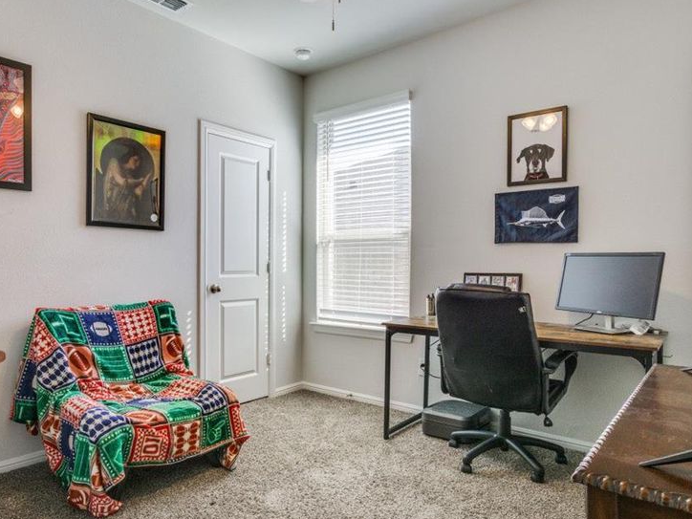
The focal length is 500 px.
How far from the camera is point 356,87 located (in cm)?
422

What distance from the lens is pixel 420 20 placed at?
3.56 meters

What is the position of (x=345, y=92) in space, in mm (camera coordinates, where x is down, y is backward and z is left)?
(-1424, -4284, 9)

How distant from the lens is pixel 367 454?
9.72ft

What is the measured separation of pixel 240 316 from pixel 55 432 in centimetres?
174

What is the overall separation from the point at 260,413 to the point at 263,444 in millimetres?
675

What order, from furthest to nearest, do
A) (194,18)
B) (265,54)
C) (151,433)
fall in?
1. (265,54)
2. (194,18)
3. (151,433)

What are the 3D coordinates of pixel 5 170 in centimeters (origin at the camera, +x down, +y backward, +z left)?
(-48, -262, 185)

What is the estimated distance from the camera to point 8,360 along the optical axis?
2.63 metres

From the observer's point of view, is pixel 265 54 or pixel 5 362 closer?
pixel 5 362

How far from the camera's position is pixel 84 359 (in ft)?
8.77

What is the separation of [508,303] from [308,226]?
2.37 metres

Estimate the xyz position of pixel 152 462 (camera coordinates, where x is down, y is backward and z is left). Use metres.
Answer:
(0.97, -2.32, 0.92)

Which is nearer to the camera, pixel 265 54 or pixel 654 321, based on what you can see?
pixel 654 321

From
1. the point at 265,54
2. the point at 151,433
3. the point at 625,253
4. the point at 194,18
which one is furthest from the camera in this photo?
the point at 265,54

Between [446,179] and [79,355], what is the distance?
8.77 feet

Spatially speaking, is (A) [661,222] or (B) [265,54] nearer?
(A) [661,222]

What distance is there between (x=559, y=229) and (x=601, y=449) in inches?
99.0

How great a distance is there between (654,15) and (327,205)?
2546 millimetres

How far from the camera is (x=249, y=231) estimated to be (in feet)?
13.3

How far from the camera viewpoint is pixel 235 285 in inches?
154

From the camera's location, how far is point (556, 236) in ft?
10.6

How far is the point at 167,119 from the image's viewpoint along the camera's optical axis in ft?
11.4
